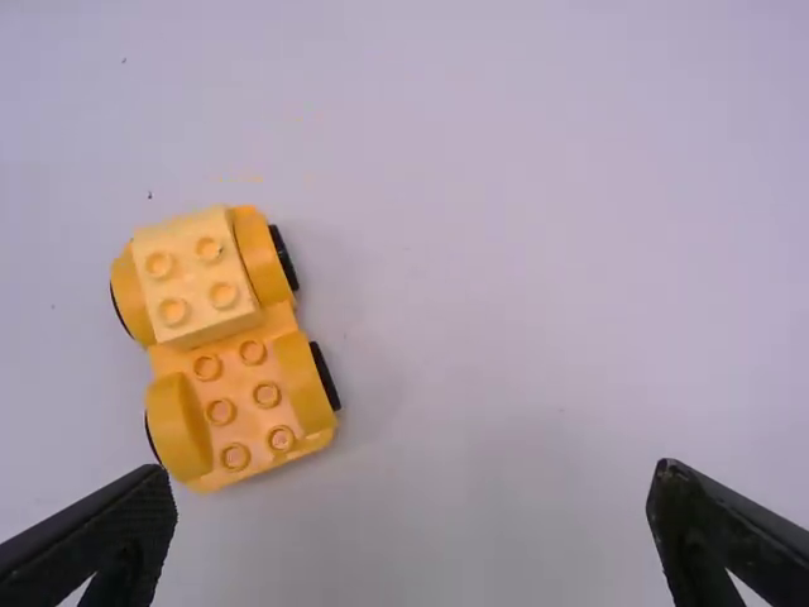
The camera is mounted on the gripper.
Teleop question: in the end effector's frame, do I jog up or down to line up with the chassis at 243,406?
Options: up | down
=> down
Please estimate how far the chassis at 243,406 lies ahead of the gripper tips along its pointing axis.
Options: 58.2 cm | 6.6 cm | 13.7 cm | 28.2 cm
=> 6.6 cm
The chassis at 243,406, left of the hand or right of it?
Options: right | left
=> left
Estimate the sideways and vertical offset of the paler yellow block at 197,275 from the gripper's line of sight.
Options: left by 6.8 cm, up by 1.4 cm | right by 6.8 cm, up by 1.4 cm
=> left by 6.8 cm, up by 1.4 cm
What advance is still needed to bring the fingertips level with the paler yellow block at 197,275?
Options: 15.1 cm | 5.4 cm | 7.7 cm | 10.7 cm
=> 7.7 cm
